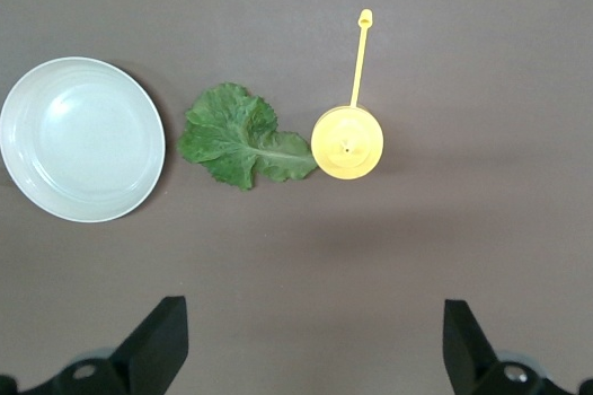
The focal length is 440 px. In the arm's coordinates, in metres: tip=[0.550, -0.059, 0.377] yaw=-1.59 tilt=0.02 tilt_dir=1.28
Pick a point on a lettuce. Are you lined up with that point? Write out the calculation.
Lettuce: pixel (238, 135)
Going straight down, the gripper lands at: (343, 165)
Offset right in the picture ≈ -0.124 m
Offset up in the picture ≈ 0.039 m
Picture right, in the arm's axes = (cos(yaw), sin(yaw)) = (cos(-1.59), sin(-1.59)) = (-0.019, -1.000)
Picture up, in the arm's axes = (-sin(yaw), cos(yaw)) = (1.000, -0.019)
Move = offset right × picture right + offset up × picture up = -0.124 × (-0.019, -1.000) + 0.039 × (1.000, -0.019) = (0.041, 0.123) m
New position = tip + move = (0.550, -0.059) + (0.041, 0.123) = (0.591, 0.064) m
Length of the move = √(0.041² + 0.123²) = 0.130 m
Lined up (within 0.02 m)? 0.130 ≥ 0.02, so no
